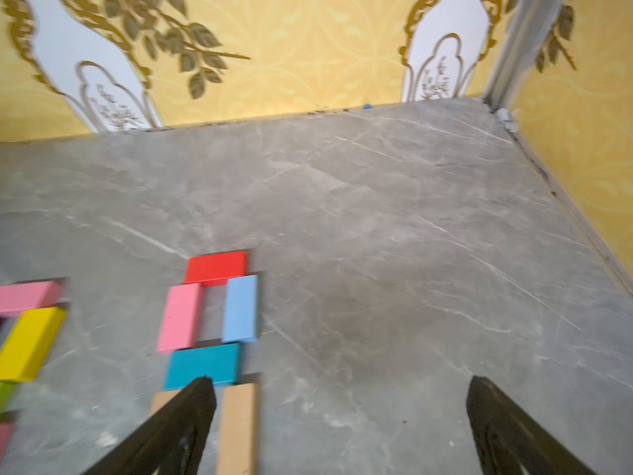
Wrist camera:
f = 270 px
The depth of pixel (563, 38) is 36.5 centimeters.
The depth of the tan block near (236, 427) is 22.1 centimeters.
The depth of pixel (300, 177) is 39.0 centimeters.
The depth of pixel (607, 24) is 31.2 centimeters.
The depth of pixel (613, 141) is 31.6 centimeters.
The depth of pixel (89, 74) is 45.0 centimeters.
